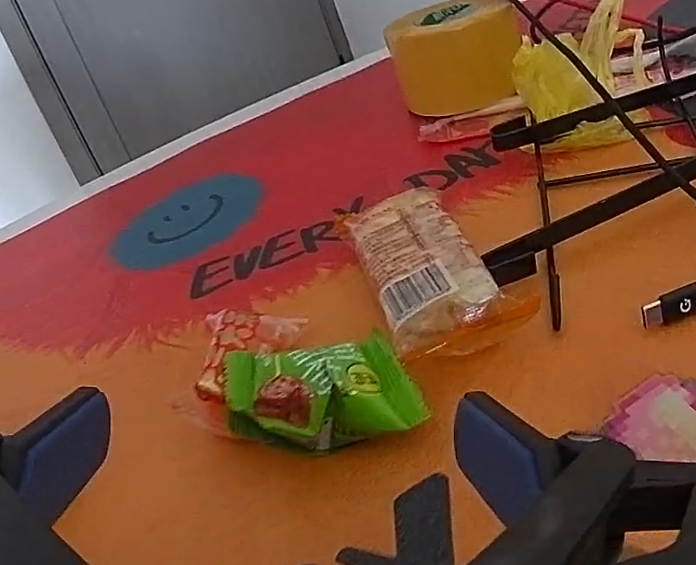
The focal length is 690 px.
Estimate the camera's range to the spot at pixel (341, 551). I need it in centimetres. about 19.1 centimetres
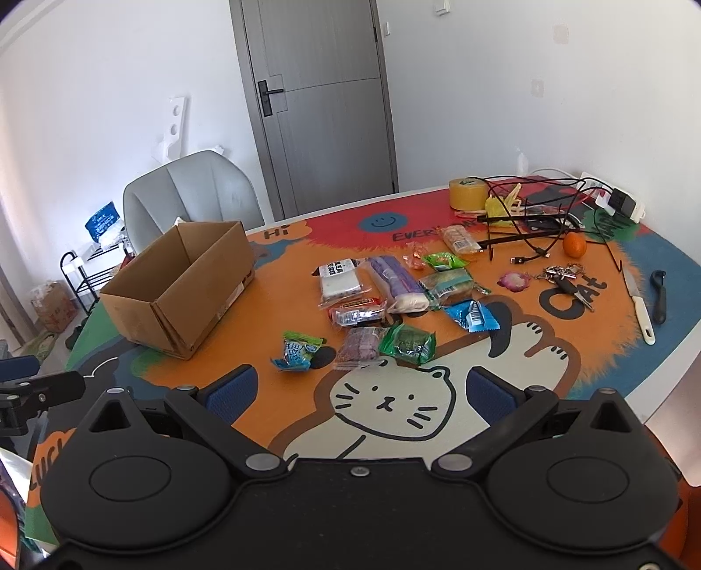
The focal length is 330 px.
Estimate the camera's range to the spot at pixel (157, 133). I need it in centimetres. about 157.4 centimetres
